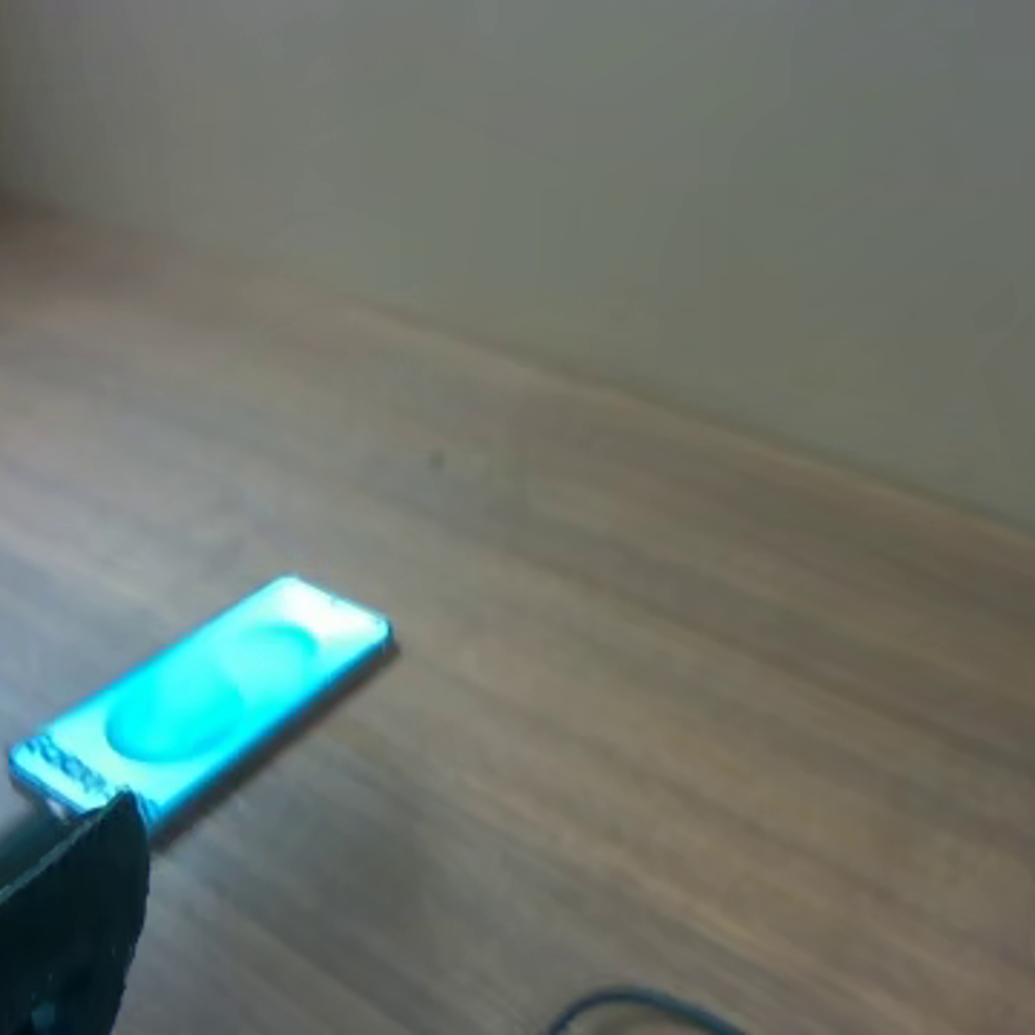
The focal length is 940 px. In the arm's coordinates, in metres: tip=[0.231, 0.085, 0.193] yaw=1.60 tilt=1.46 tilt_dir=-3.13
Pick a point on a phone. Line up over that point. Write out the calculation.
Phone: at (162, 734)
Spot straight below the gripper: below the image
Error right in the image: about -0.139 m
Error up in the image: about 0.193 m
Image right, in the arm's axes = (cos(yaw), sin(yaw)) = (cos(1.60), sin(1.60)) = (-0.029, 1.000)
Image up, in the arm's axes = (-sin(yaw), cos(yaw)) = (-1.000, -0.029)
Move = error right * image right + error up * image up = -0.139 * (-0.029, 1.000) + 0.193 * (-1.000, -0.029) = (-0.189, -0.145) m
Target = tip + move = (0.231, 0.085) + (-0.189, -0.145) = (0.042, -0.060) m
Distance to move = sqrt((-0.189)^2 + (-0.145)^2) = 0.238 m
Lined up to begin with (within 0.02 m)? 0.238 >= 0.02, so no
